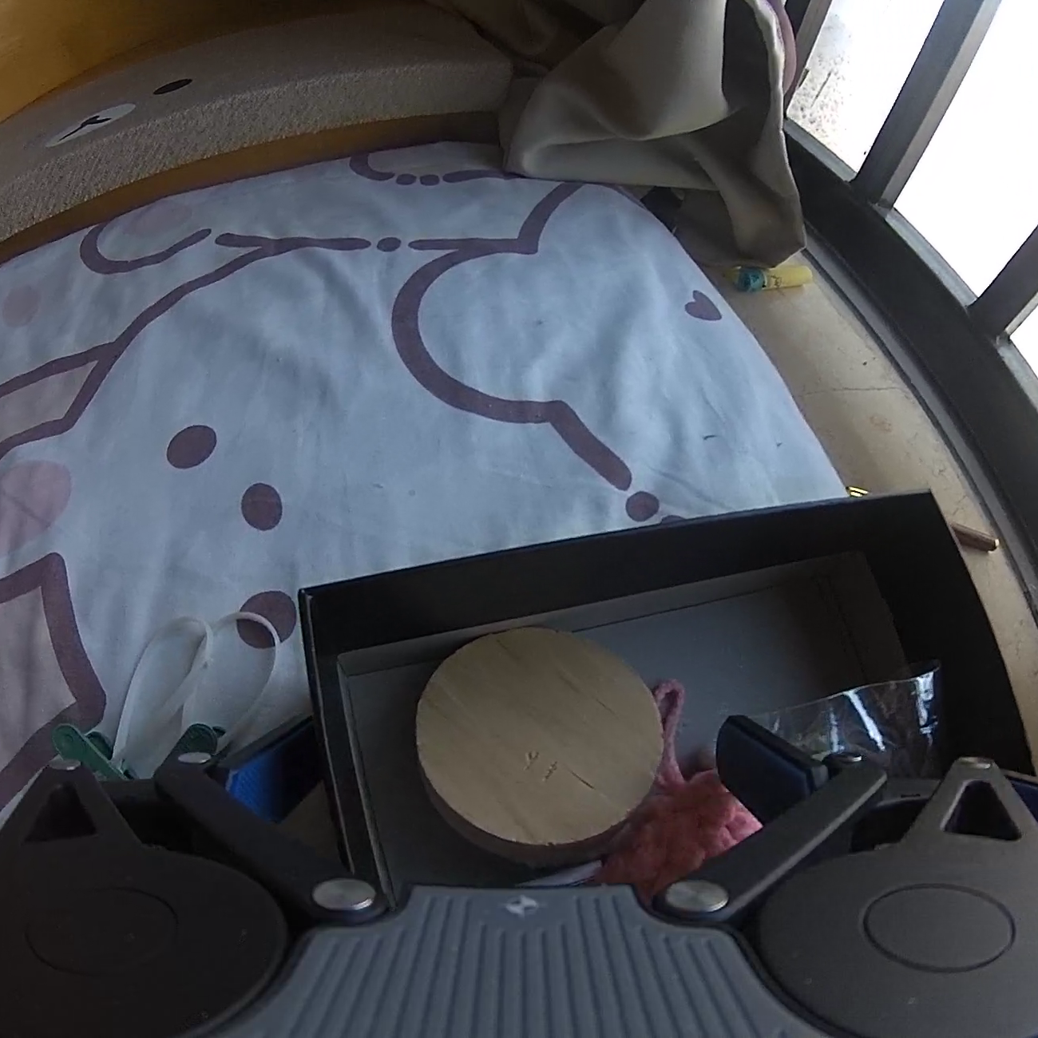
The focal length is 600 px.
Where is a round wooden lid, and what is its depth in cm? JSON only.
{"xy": [536, 730], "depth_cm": 14.6}
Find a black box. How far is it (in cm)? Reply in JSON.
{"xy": [776, 607], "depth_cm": 20.6}
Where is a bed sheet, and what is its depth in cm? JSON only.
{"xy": [212, 402], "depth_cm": 21.2}
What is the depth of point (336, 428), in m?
0.214
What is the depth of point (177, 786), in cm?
8.1
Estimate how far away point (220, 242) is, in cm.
25.6
